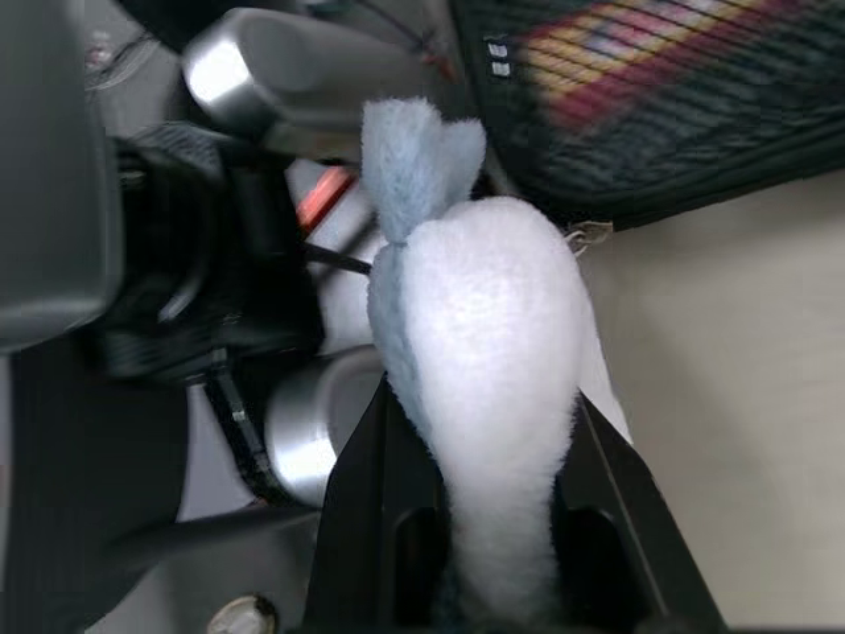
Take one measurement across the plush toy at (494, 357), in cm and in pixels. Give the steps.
Physical span ≈ 5.9 cm
Opposite edges: (406, 98), (551, 525)
Apparent span = √((551 - 406)² + (525 - 98)²) = 451 px
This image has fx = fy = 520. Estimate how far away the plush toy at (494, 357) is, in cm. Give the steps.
Depth = focal length × physical span / apparent span = 520 × 5.9 / 451 = 6.8 cm
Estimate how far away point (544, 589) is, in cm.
6.5
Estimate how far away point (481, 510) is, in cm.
6.4
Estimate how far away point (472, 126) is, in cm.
7.3
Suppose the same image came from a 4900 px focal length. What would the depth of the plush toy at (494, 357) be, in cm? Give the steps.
Depth = focal length × physical span / apparent span = 4900 × 5.9 / 451 = 64.1 cm
